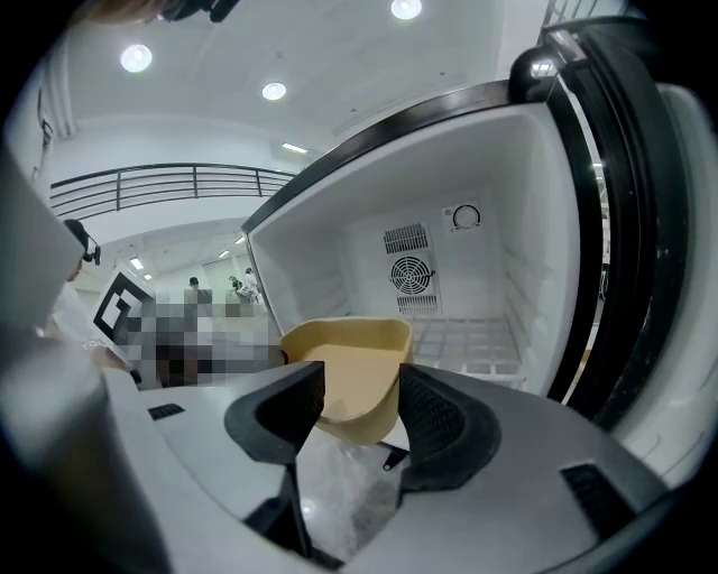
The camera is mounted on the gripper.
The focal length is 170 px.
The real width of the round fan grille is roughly 82 mm.
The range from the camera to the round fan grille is 326 mm.
